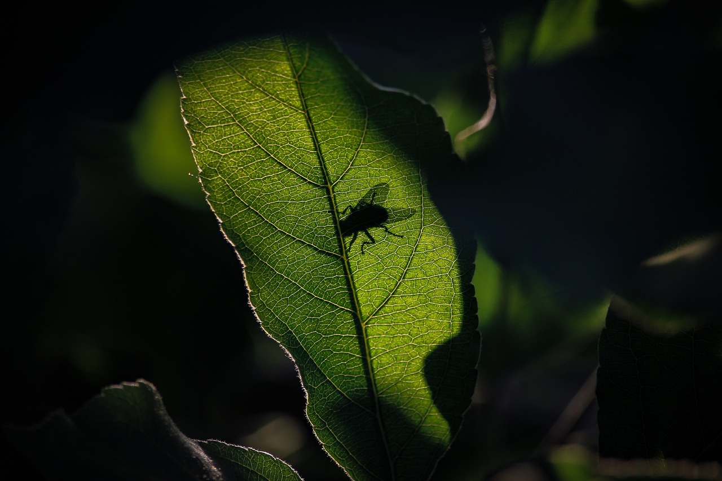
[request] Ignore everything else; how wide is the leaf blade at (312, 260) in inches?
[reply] 1.0
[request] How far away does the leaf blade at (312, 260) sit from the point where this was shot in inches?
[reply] 3.4
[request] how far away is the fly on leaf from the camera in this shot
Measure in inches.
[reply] 3.3
